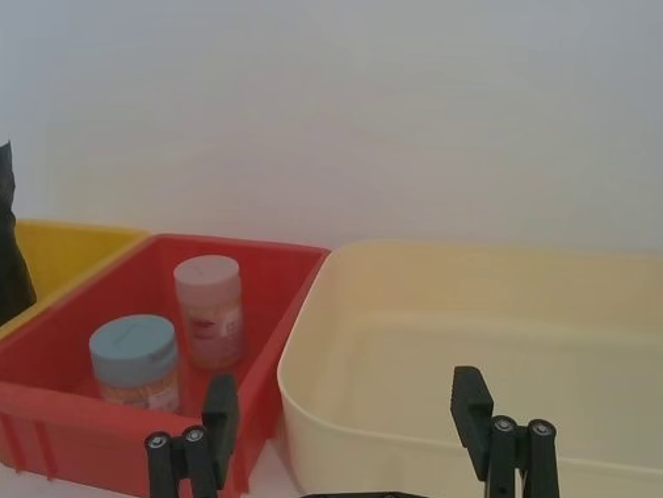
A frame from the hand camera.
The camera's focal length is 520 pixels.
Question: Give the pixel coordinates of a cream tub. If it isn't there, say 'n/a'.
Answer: [531, 350]

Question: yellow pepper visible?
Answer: no

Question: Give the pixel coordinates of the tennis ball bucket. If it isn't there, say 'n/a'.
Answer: n/a

